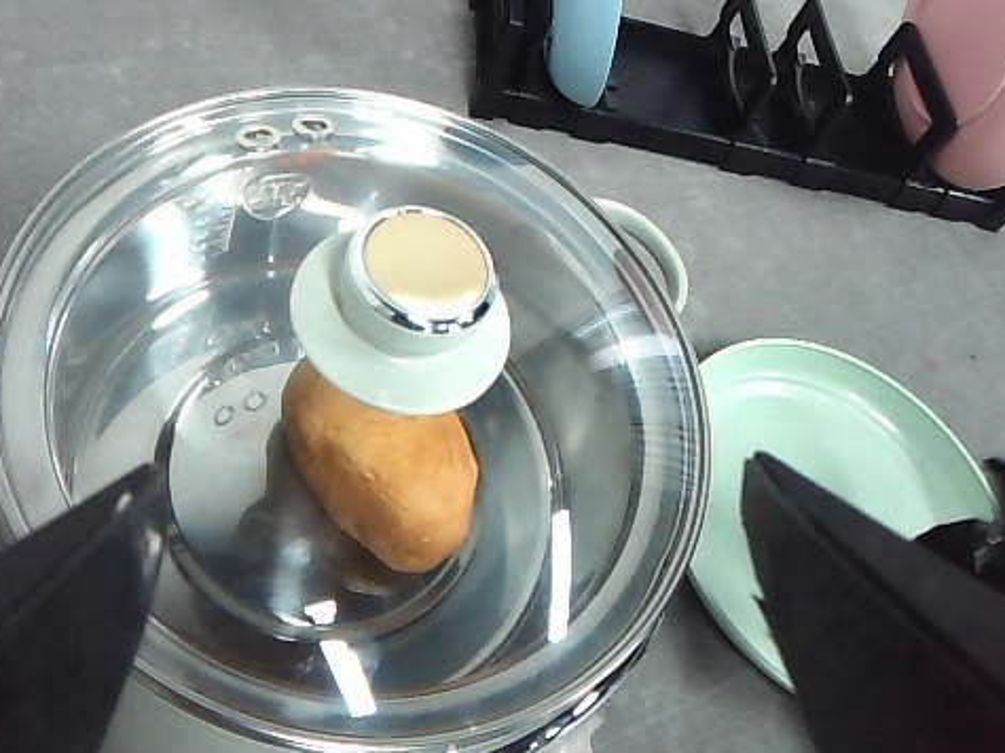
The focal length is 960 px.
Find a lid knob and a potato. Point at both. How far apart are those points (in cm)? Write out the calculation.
Lid knob: at (398, 307), depth ≈ 27.5 cm
Potato: at (381, 466), depth ≈ 34.6 cm
Offset across the image ≈ 6.2 cm
Depth offset = 34.6 − 27.5 = 7.1 cm
Straight-line distance = √(offset across the image² + depth offset²) = √(6.2² + 7.1²) = 9.4 cm
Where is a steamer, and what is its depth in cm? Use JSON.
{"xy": [337, 445], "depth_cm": 35.0}
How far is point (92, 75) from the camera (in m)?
0.553
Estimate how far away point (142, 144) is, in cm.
34.7
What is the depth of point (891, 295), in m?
0.647
